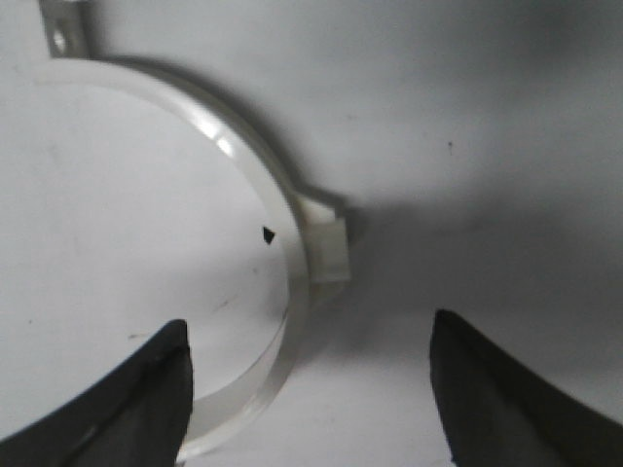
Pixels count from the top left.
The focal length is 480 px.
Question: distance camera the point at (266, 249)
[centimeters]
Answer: approximately 15.6 centimeters

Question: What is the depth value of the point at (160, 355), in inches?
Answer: approximately 3.7 inches

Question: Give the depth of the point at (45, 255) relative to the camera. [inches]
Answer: approximately 6.3 inches

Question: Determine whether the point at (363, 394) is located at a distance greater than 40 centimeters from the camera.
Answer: nope

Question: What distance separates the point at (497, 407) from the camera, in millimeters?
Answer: approximately 81 millimeters

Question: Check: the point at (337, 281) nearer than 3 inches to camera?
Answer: nope

